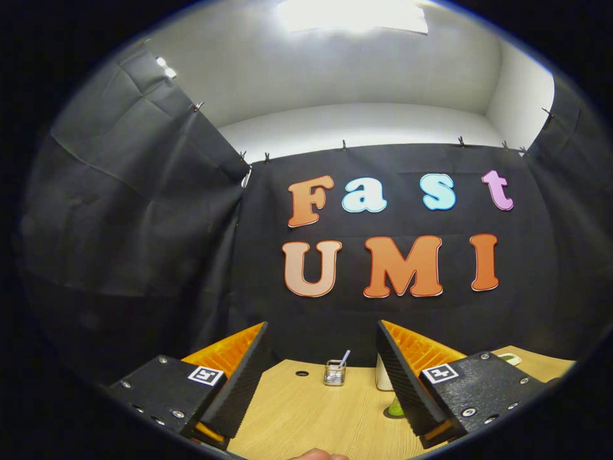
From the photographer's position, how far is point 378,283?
812 mm

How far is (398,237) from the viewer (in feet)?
2.872

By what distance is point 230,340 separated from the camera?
114mm

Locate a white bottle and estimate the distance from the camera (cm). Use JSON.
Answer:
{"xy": [383, 380], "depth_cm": 45.8}

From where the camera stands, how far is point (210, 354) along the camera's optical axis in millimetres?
94

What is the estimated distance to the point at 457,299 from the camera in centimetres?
67.2

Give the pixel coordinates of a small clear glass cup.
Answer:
[334, 372]

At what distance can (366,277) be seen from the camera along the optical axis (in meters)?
0.847

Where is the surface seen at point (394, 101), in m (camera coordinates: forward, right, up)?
(2.043, 1.088, 1.931)

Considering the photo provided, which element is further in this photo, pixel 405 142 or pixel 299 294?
pixel 405 142

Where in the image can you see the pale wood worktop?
(306, 415)

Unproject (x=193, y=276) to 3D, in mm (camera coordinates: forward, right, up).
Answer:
(818, -507, -228)

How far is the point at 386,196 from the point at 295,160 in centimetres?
69.3

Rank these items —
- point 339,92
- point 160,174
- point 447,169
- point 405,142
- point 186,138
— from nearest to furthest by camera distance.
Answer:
point 160,174
point 186,138
point 447,169
point 405,142
point 339,92

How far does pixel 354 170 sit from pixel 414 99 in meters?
2.039

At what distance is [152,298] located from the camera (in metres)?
0.580

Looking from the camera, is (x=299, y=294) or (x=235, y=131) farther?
(x=235, y=131)

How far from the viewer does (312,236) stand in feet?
3.367

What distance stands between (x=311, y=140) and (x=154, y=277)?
6.357ft

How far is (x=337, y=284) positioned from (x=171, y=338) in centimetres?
78.6

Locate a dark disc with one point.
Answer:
[389,415]
